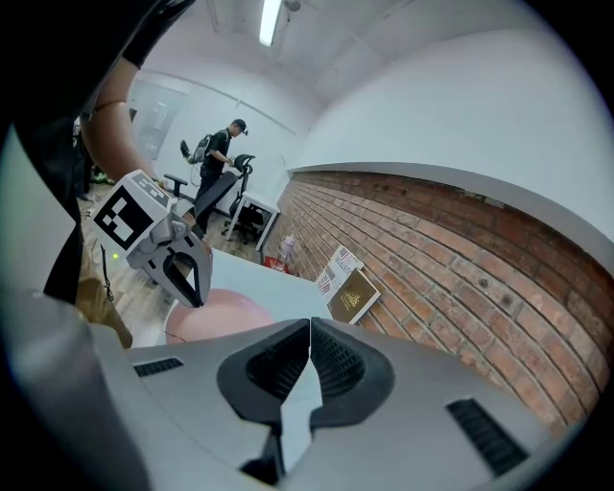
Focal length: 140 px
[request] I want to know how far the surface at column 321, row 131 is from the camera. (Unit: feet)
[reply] 5.8 feet
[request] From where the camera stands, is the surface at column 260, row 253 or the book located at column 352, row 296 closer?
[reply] The book located at column 352, row 296
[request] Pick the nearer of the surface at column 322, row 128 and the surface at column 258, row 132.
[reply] The surface at column 322, row 128
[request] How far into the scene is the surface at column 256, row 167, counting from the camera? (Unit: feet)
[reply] 8.8 feet
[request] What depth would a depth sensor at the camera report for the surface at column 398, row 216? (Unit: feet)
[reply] 1.9 feet
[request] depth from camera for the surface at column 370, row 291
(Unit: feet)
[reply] 1.7 feet
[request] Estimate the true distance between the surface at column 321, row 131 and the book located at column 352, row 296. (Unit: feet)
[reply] 7.2 feet
